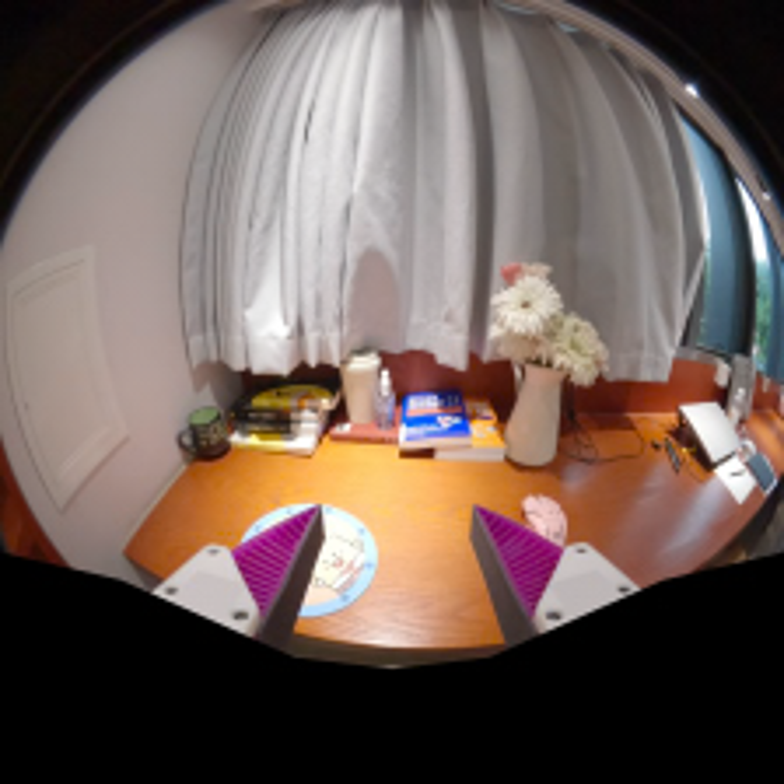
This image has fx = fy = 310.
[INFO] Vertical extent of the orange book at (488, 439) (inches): 1.8
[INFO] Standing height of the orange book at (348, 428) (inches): 1.0
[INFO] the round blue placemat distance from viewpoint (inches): 15.4
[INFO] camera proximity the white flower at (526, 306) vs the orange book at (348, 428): white flower
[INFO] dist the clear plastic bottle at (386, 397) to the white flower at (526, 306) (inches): 13.3
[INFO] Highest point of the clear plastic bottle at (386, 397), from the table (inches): 5.6
